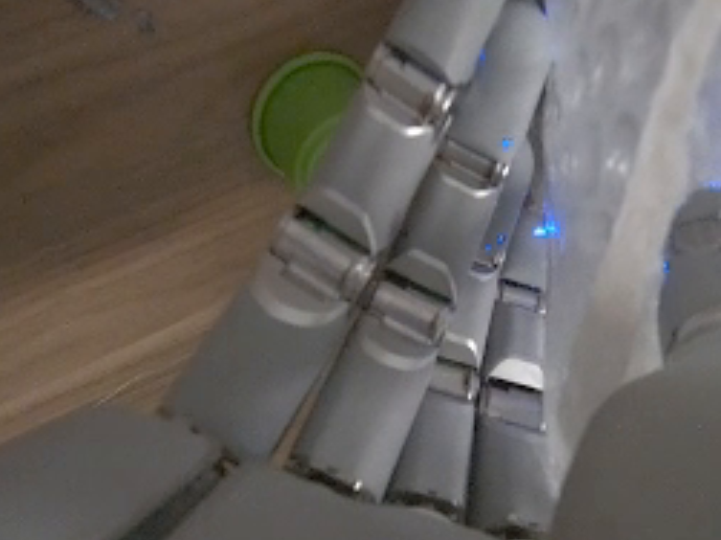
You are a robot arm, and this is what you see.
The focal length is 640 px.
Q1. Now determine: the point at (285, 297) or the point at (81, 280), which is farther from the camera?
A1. point at (81, 280)

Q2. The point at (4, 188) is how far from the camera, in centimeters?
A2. 23.7

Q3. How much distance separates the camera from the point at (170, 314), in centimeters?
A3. 29.8

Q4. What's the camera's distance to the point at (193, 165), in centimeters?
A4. 26.0

